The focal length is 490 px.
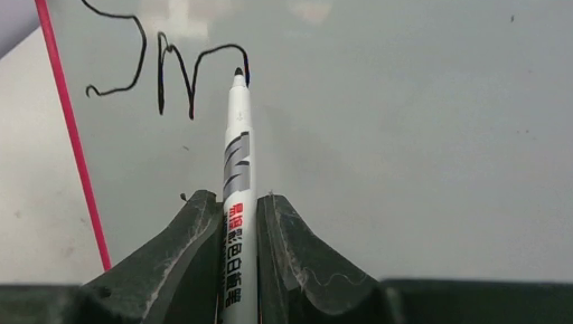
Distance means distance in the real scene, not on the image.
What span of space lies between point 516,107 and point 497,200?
0.042 metres

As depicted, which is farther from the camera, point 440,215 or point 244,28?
point 440,215

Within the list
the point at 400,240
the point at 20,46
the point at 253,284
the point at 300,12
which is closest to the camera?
the point at 253,284

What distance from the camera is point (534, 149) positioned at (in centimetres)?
20.0

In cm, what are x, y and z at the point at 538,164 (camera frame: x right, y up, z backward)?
(10.1, -0.1, -20.3)

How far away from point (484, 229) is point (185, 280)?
0.177 metres

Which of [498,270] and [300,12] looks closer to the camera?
[300,12]

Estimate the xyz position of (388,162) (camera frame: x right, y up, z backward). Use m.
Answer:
(0.044, 0.000, -0.216)

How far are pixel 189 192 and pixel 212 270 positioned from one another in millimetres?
148

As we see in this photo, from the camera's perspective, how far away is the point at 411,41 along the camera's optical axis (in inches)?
7.49

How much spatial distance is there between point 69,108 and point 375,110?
14.9 cm

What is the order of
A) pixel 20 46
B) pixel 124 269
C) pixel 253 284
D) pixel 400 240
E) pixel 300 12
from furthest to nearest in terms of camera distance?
pixel 20 46, pixel 400 240, pixel 300 12, pixel 253 284, pixel 124 269

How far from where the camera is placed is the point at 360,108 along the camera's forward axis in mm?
207

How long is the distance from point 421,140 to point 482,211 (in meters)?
0.043

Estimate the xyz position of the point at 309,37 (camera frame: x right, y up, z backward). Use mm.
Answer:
(9, 51, -197)

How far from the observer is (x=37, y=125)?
0.508 meters

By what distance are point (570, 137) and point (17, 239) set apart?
0.427 m

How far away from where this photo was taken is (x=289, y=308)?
66 mm

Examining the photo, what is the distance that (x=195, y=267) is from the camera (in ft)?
0.280

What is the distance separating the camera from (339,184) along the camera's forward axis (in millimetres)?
226

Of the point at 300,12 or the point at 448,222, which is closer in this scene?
the point at 300,12

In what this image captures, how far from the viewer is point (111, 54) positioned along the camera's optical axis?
0.218 m

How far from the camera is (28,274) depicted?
40.1 cm
